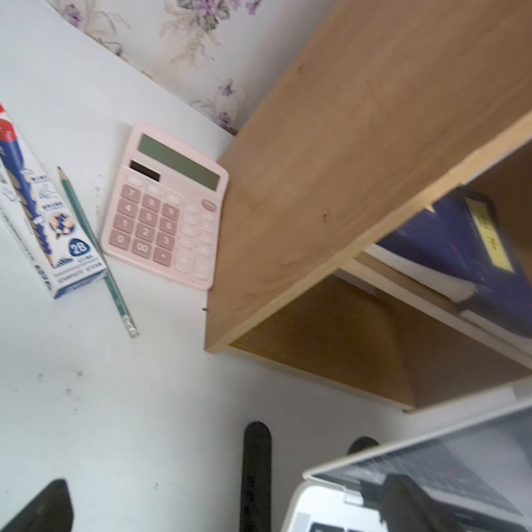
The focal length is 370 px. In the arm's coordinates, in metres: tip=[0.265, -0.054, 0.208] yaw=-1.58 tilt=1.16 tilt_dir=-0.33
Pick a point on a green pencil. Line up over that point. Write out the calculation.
Green pencil: at (96, 249)
Where the gripper would land: (45, 527)
Error right in the picture: about -0.010 m (measured in the arm's xy plane; from this camera angle, the point appears right of the landing spot)
Error up in the picture: about 0.201 m
Picture right, in the arm's axes = (cos(yaw), sin(yaw)) = (cos(-1.58), sin(-1.58)) = (-0.009, -1.000)
Picture up, in the arm's axes = (-sin(yaw), cos(yaw)) = (1.000, -0.009)
Move = error right * picture right + error up * picture up = -0.010 * (-0.009, -1.000) + 0.201 * (1.000, -0.009) = (0.201, 0.008) m
Target = tip + move = (0.265, -0.054) + (0.201, 0.008) = (0.466, -0.046) m
Distance to move = sqrt(0.201^2 + 0.008^2) = 0.201 m
Lined up to begin with (within 0.02 m)? 0.201 >= 0.02, so no
